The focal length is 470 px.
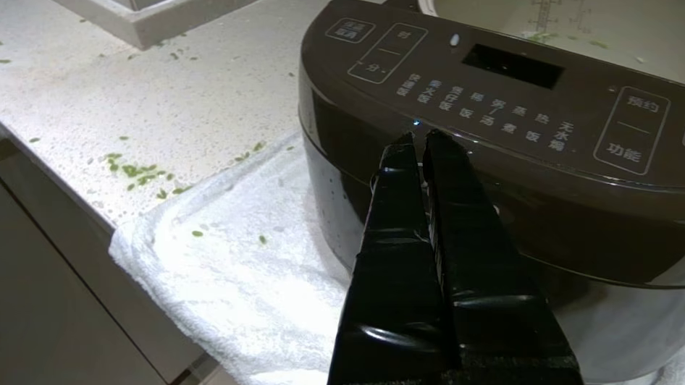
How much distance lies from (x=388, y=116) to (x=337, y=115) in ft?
0.08

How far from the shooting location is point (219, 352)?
0.34m

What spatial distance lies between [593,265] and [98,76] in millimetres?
593

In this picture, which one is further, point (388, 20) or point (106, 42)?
point (106, 42)

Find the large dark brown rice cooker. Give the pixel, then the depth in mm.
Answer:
(561, 144), 167 mm

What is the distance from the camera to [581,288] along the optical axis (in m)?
0.18

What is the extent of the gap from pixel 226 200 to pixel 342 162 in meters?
0.23

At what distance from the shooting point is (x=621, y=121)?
0.556ft

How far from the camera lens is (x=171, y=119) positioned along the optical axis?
518 millimetres

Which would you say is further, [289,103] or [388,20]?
[289,103]

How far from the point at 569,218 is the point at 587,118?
4.3cm

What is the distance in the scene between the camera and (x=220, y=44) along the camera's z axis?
626mm

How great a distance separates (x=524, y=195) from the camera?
0.17m

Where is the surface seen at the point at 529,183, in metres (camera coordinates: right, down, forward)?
(0.068, -0.003, 0.163)

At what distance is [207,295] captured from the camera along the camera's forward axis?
35.7cm

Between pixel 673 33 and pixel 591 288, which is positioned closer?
pixel 591 288

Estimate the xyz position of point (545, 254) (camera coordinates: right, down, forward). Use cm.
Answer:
(7.8, 2.4, 17.3)

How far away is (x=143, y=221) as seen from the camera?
1.357ft
